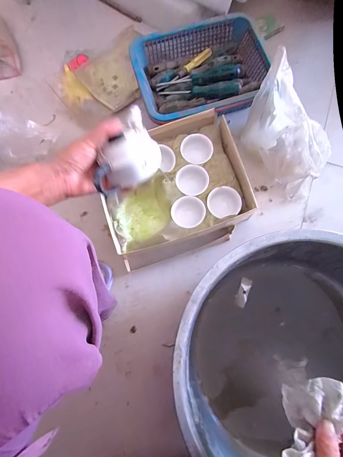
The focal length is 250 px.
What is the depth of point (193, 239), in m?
0.463
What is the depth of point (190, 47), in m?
0.529
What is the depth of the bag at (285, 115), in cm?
50.4
